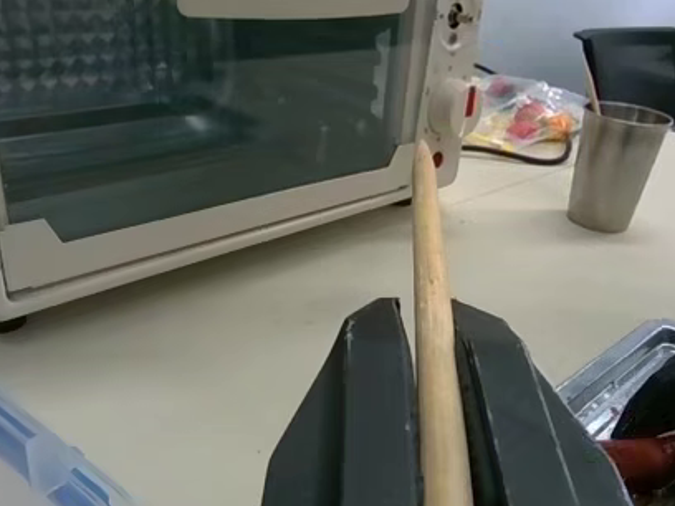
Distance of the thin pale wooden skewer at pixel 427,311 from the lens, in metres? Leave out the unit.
0.087
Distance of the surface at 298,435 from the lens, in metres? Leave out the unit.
0.070
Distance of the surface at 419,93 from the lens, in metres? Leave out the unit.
0.417
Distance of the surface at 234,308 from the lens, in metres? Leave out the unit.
0.348
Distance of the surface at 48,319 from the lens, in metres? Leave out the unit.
0.327
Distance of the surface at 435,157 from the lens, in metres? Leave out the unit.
0.461
